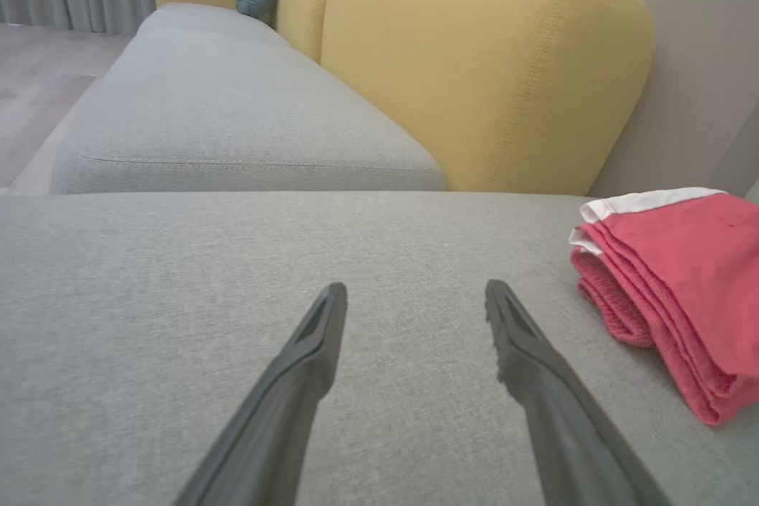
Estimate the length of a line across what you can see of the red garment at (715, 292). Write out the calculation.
True size ≈ 15.9 cm
Edges: (675, 189), (758, 400)
Apparent size = √((758 - 675)² + (400 - 189)²) = 227 px
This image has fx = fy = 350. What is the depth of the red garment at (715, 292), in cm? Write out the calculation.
Depth = focal length × true size / apparent size = 350 × 15.9 / 227 = 24.5 cm
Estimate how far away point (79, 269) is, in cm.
19.3
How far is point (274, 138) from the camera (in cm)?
50.8
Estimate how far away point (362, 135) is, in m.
0.60
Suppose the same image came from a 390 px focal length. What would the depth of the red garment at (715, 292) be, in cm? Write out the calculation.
Depth = focal length × true size / apparent size = 390 × 15.9 / 227 = 27.3 cm
